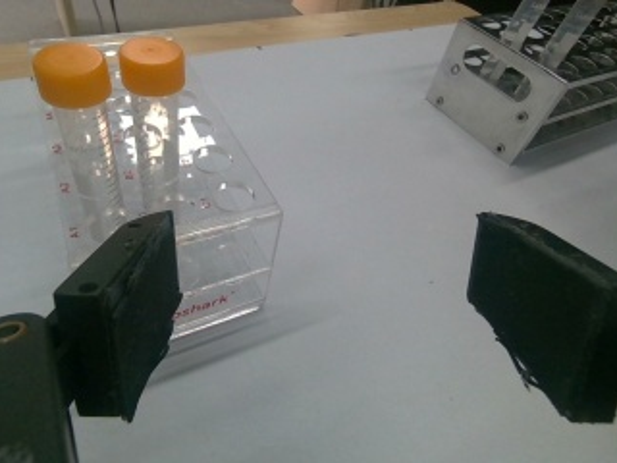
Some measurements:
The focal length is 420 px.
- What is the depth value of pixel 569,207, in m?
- 0.322 metres
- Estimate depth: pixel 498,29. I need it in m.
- 0.335 metres
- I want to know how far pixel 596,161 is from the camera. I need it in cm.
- 37.3 centimetres
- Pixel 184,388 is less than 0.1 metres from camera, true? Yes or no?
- No
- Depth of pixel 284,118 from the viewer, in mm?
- 333 millimetres
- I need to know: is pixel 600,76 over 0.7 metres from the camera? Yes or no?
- No
